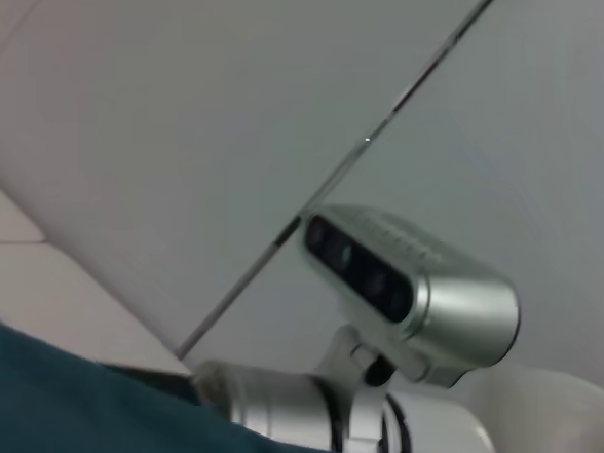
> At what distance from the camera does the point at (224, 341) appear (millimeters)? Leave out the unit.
673
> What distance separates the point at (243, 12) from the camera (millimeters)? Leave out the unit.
671
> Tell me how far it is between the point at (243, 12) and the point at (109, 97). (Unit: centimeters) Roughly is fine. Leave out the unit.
17
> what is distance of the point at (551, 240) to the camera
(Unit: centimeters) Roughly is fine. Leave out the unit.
63
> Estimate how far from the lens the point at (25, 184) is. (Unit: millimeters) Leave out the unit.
704
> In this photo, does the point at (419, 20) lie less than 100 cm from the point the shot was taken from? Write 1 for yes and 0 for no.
1
